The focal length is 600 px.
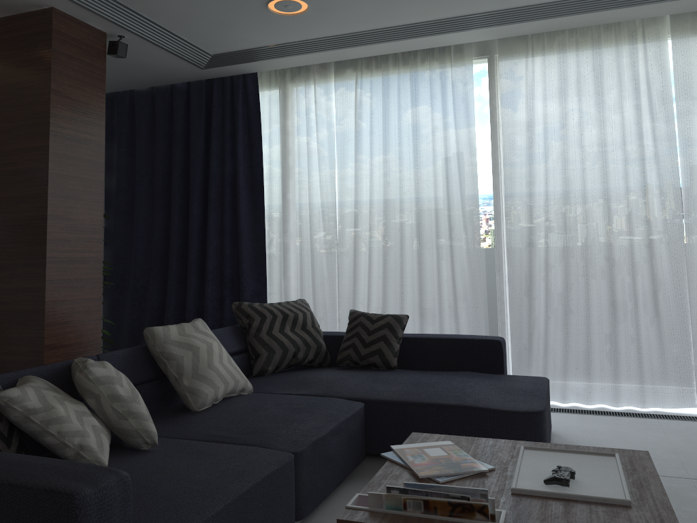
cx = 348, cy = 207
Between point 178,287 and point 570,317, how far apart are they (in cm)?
311

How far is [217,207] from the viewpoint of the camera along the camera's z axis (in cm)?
502

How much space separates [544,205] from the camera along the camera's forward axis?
4.15m

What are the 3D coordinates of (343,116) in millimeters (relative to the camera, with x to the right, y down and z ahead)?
(-41, -722, 4773)

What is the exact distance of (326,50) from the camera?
14.6 feet

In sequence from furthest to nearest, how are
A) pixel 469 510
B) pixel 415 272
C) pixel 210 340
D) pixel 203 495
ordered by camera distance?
pixel 415 272 > pixel 210 340 > pixel 203 495 > pixel 469 510

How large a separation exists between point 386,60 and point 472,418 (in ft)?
9.28

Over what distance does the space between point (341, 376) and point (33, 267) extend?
191 cm

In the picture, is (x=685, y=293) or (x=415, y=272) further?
(x=415, y=272)

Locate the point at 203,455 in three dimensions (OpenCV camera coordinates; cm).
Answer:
(-51, 88, 213)

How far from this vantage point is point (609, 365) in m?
3.94

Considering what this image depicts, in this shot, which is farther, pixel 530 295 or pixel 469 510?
pixel 530 295

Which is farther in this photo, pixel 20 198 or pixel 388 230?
pixel 388 230

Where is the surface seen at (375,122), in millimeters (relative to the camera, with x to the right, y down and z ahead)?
(210, -664, 4703)

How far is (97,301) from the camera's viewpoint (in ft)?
12.7

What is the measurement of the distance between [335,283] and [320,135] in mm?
1183

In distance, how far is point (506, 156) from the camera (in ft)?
14.0

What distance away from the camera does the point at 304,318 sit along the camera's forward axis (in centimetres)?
387

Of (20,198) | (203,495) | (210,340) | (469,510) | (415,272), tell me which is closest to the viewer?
(469,510)

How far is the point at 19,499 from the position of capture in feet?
4.41

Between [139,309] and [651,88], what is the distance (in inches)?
171

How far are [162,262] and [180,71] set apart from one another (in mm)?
1625

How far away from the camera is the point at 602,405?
400 cm
